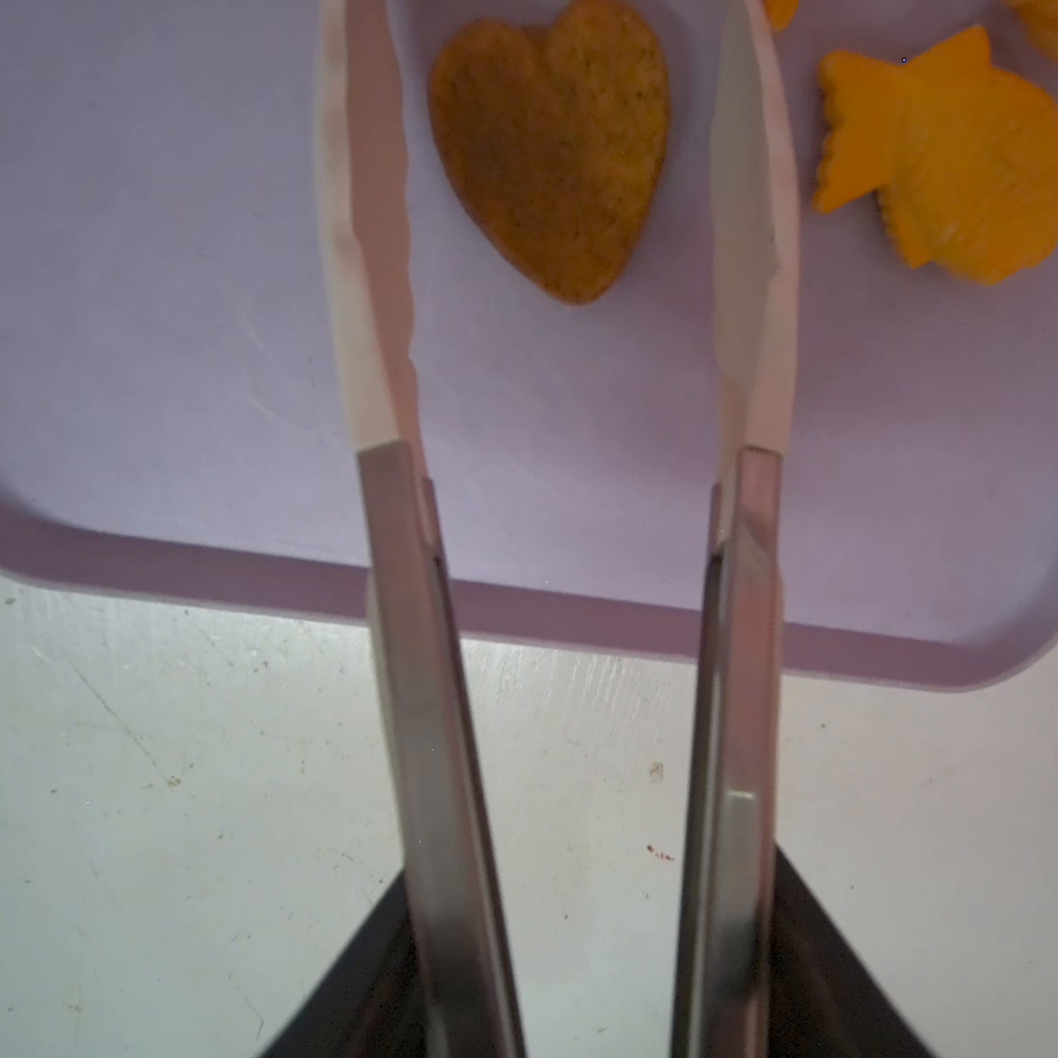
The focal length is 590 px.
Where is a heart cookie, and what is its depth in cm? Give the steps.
Pixel: (550, 104)
Endpoints: (450, 179), (666, 133)
Apparent span = sqrt((666 - 450)^2 + (179 - 133)^2) = 221 px
Real span ≈ 4.8 cm
Depth = focal length * real span / apparent span = 590 * 4.8 / 221 = 12.8 cm
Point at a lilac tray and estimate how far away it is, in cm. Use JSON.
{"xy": [62, 160], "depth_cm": 12.4}
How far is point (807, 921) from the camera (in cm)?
6.4
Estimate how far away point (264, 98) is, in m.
0.12
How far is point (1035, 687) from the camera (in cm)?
20.8
